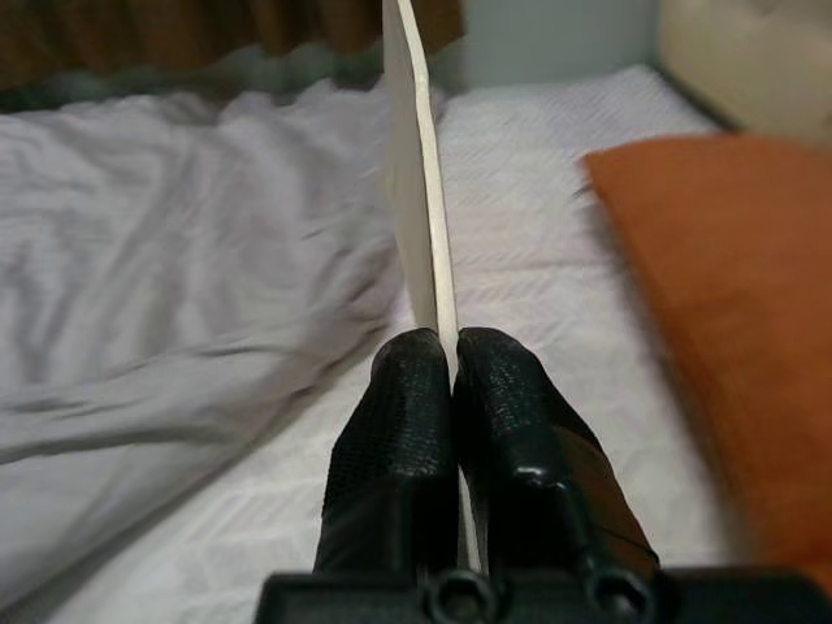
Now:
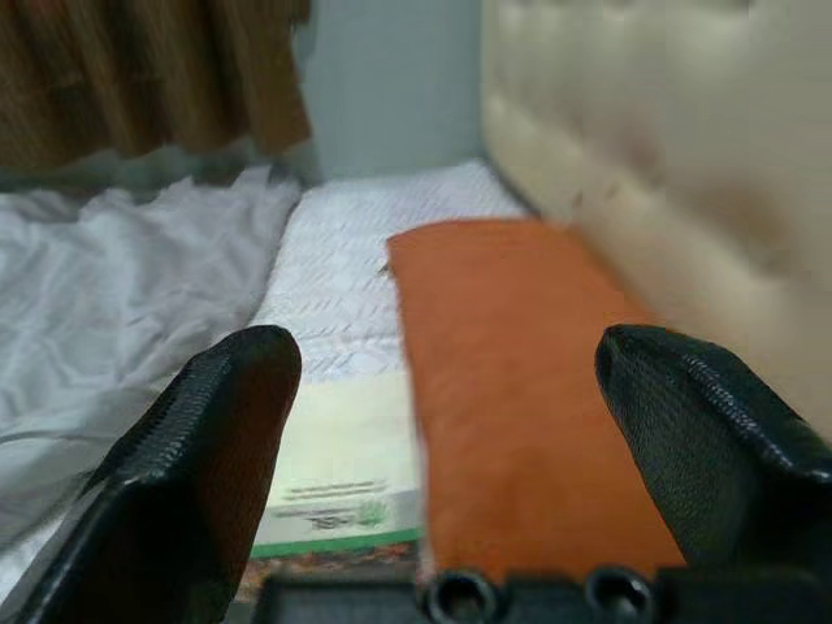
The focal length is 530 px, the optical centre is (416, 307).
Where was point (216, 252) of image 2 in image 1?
[375, 164]
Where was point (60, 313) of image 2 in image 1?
[228, 222]
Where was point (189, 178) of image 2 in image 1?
[326, 82]
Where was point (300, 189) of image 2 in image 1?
[445, 96]
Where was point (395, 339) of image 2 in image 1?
[595, 270]
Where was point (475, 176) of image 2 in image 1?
[642, 86]
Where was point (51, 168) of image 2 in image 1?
[197, 67]
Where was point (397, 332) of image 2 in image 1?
[596, 262]
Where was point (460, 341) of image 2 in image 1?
[745, 282]
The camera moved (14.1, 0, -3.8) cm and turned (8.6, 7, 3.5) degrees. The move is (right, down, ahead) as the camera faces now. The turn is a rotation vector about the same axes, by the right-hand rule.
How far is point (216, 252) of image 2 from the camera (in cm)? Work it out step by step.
Match in image 1: (375, 164)
Lens distortion: small
Without the rotation = (375, 164) rotated by (-8.6, -7, -3.5) degrees = (305, 250)
Parallax in x = 305 - 216 = 89 px
Pixels from centre = 305 - 416 = -111 px
Depth = (focal length * move right - pixels from centre * move ahead) / parallax = (530 * 14.1 - (-111) * (-3.8)) / 89 = (7473 - 421.8) / 89 = 7051.2 / 89 = 79.2 cm
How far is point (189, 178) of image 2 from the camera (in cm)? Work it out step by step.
Match in image 1: (326, 82)
Lens distortion: small
Without the rotation = (326, 82) rotated by (-8.6, -7, -3.5) degrees = (253, 173)
Parallax in x = 253 - 189 = 64 px
Pixels from centre = 253 - 416 = -163 px
Depth = (focal length * move right - pixels from centre * move ahead) / parallax = (530 * 14.1 - (-163) * (-3.8)) / 64 = (7473 - 619.4) / 64 = 6853.6 / 64 = 107.1 cm
